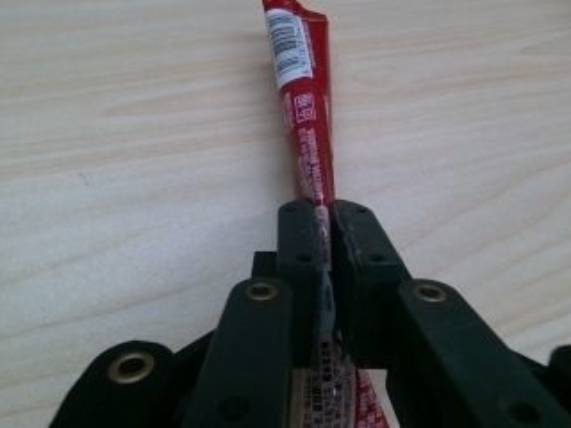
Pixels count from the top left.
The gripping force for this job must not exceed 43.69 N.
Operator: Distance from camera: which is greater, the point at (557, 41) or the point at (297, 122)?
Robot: The point at (557, 41)
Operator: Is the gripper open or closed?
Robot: Closed
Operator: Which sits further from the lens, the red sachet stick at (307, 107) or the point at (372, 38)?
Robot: The point at (372, 38)
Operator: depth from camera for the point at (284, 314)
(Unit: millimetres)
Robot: 65 millimetres
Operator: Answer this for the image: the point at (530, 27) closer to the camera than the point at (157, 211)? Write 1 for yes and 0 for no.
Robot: 0
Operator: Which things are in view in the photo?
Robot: A printed packet, gripper fingers, and a wood-grain surface
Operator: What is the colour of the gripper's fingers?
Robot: Black or very dark green
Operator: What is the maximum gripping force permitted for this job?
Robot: The maximum gripping force permitted for this job is 43.69 N.
